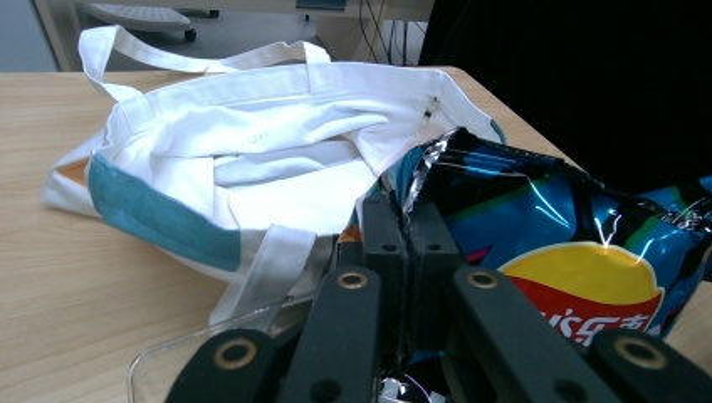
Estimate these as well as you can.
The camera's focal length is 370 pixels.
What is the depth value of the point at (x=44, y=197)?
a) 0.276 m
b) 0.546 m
a
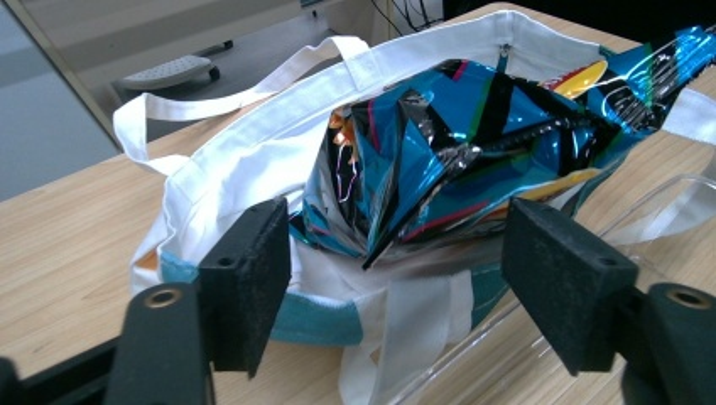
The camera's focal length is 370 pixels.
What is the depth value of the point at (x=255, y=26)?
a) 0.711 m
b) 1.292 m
b
